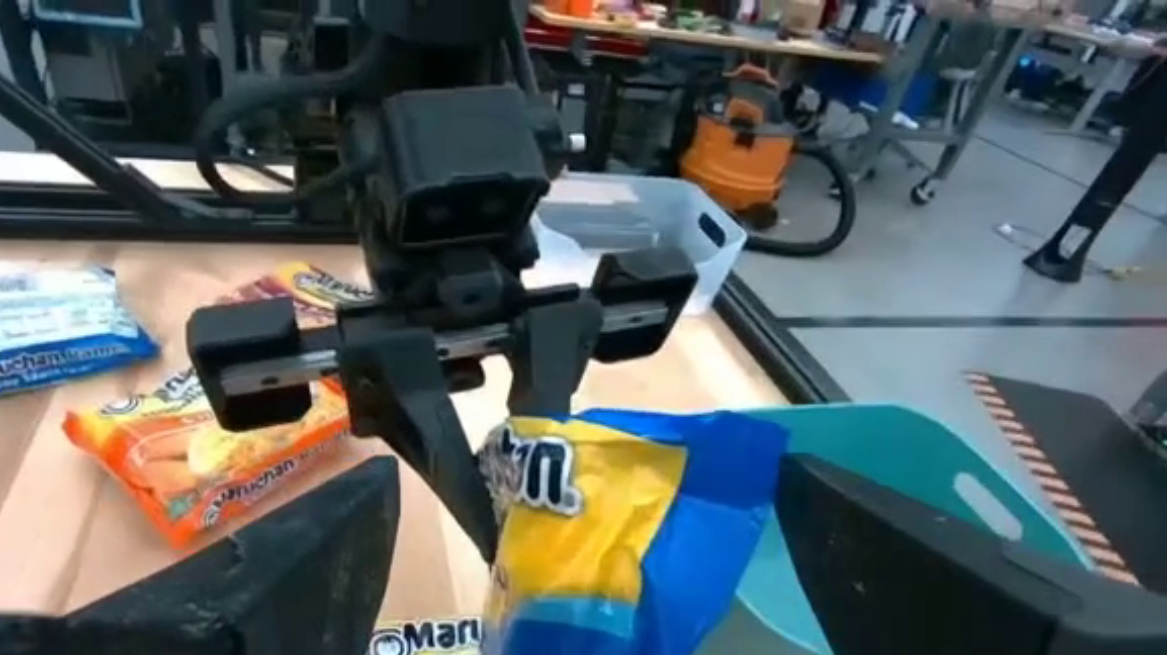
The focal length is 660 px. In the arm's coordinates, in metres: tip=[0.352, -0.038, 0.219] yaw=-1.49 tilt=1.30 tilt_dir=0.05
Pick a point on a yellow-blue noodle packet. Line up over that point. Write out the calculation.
Yellow-blue noodle packet: pixel (630, 492)
Going straight down, the gripper lands: below the picture
Error right in the picture ≈ 0.007 m
Error up in the picture ≈ -0.004 m
Picture right, in the arm's axes = (cos(yaw), sin(yaw)) = (cos(-1.49), sin(-1.49)) = (0.081, -0.997)
Picture up, in the arm's axes = (-sin(yaw), cos(yaw)) = (0.997, 0.081)
Move = error right × picture right + error up × picture up = 0.007 × (0.081, -0.997) + (-0.004) × (0.997, 0.081) = (-0.003, -0.007) m
Target = tip + move = (0.352, -0.038) + (-0.003, -0.007) = (0.349, -0.045) m
Length of the move = √((-0.003)² + (-0.007)²) = 0.008 m
Lined up before the move (within 0.02 m)? 0.008 < 0.02, so yes
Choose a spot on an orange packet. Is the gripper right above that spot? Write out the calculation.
Orange packet: pixel (193, 468)
Going straight down, the gripper lands: below the picture
Error right in the picture ≈ -0.163 m
Error up in the picture ≈ 0.169 m
Picture right, in the arm's axes = (cos(yaw), sin(yaw)) = (cos(-1.49), sin(-1.49)) = (0.081, -0.997)
Picture up, in the arm's axes = (-sin(yaw), cos(yaw)) = (0.997, 0.081)
Move = error right × picture right + error up × picture up = -0.163 × (0.081, -0.997) + 0.169 × (0.997, 0.081) = (0.155, 0.176) m
Target = tip + move = (0.352, -0.038) + (0.155, 0.176) = (0.507, 0.138) m
Length of the move = √(0.155² + 0.176²) = 0.235 m
Lined up (within 0.02 m)? 0.235 ≥ 0.02, so no
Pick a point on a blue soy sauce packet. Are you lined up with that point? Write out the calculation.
Blue soy sauce packet: pixel (5, 334)
Going straight down, the gripper lands: below the picture
Error right in the picture ≈ -0.314 m
Error up in the picture ≈ 0.259 m
Picture right, in the arm's axes = (cos(yaw), sin(yaw)) = (cos(-1.49), sin(-1.49)) = (0.081, -0.997)
Picture up, in the arm's axes = (-sin(yaw), cos(yaw)) = (0.997, 0.081)
Move = error right × picture right + error up × picture up = -0.314 × (0.081, -0.997) + 0.259 × (0.997, 0.081) = (0.233, 0.334) m
Target = tip + move = (0.352, -0.038) + (0.233, 0.334) = (0.585, 0.296) m
Length of the move = √(0.233² + 0.334²) = 0.407 m
Lined up (within 0.02 m)? 0.407 ≥ 0.02, so no
